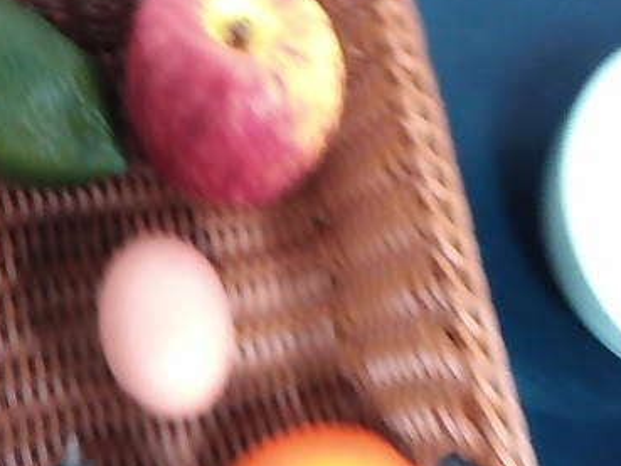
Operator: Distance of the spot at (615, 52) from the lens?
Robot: Close to 354 millimetres.
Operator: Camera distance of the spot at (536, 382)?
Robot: It's roughly 308 millimetres from the lens.
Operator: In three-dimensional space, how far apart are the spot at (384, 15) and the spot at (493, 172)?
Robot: roughly 95 millimetres
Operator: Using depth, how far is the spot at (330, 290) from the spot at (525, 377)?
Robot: My estimate is 88 millimetres.
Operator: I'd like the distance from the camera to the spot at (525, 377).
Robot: About 308 millimetres.
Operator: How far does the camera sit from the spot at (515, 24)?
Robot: The depth is 346 millimetres.
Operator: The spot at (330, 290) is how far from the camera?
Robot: Roughly 290 millimetres from the viewpoint.
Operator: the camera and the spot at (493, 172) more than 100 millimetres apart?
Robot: Yes.
